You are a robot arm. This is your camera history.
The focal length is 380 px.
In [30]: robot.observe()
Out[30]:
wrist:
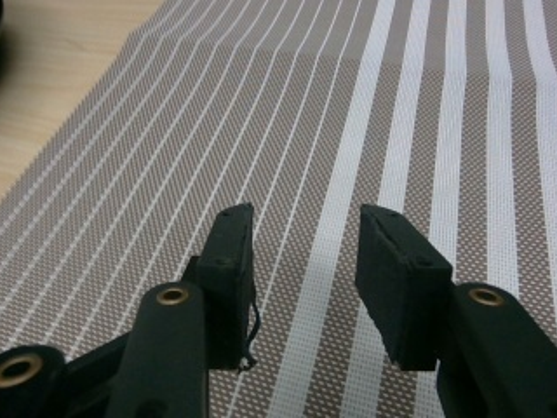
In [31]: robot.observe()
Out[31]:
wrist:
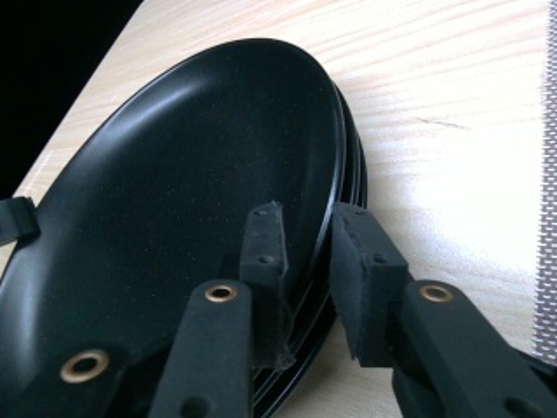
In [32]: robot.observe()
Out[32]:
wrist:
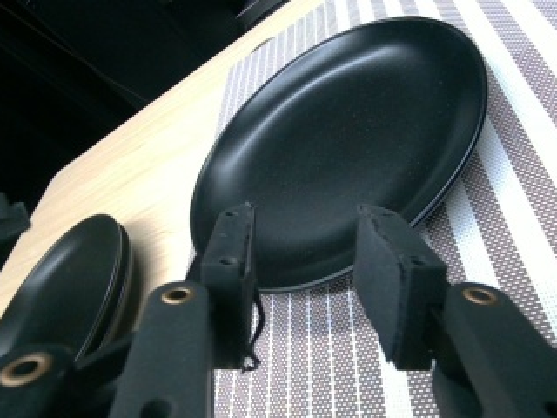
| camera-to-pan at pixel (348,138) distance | 10 in |
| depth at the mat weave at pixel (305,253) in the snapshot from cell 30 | 6 in |
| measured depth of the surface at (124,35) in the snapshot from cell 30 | 10 in |
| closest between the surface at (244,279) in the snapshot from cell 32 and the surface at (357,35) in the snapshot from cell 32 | the surface at (244,279) in the snapshot from cell 32 |
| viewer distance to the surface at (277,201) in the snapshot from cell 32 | 11 in |
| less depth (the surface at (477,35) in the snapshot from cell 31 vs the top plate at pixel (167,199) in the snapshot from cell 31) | the surface at (477,35) in the snapshot from cell 31 |
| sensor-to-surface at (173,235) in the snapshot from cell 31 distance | 8 in |
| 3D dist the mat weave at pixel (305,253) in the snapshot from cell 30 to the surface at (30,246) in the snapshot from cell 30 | 5 in |
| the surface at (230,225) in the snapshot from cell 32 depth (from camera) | 4 in |
